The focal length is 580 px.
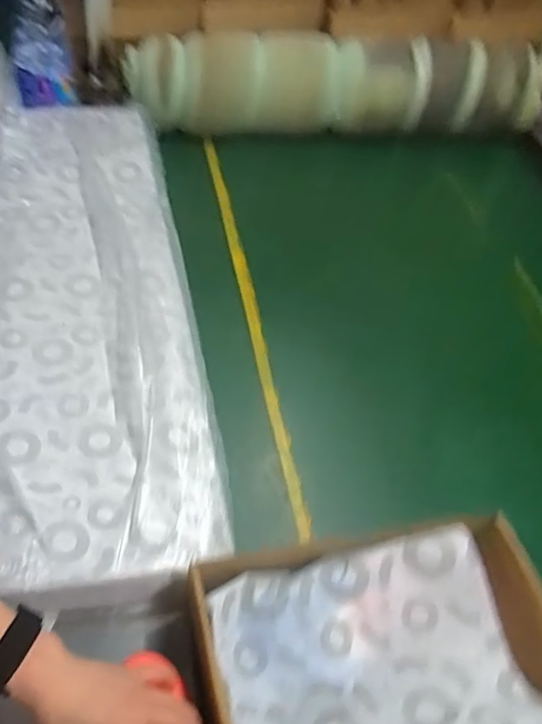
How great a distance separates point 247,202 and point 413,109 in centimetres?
35.5

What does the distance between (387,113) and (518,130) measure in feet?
0.85

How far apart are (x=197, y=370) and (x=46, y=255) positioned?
0.926ft

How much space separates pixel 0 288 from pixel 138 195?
280 millimetres

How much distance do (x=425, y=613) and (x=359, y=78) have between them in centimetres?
109.0

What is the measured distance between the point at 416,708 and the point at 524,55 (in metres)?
1.23

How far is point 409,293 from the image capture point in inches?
48.89

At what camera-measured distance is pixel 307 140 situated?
4.684 ft

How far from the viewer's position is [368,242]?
55.63 inches

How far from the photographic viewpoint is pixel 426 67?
1339 mm

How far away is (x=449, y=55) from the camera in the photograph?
53.93 inches

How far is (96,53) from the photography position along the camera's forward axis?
1213 mm

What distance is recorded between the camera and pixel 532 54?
134.0 centimetres

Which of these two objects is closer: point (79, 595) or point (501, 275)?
point (79, 595)

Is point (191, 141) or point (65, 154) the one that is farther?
point (191, 141)

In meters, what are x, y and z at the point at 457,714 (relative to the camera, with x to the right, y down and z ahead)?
(0.166, 0.312, 0.475)

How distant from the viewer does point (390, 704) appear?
0.48m

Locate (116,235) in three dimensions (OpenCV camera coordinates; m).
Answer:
(-0.230, -0.165, 0.892)

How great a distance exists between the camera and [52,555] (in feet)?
1.66

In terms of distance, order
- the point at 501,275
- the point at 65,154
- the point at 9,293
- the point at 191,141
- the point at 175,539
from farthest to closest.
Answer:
the point at 191,141, the point at 501,275, the point at 65,154, the point at 9,293, the point at 175,539

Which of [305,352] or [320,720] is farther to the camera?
[305,352]

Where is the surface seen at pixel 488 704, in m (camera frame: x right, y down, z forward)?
(0.196, 0.309, 0.490)

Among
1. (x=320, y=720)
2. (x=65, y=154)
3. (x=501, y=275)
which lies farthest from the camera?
(x=501, y=275)
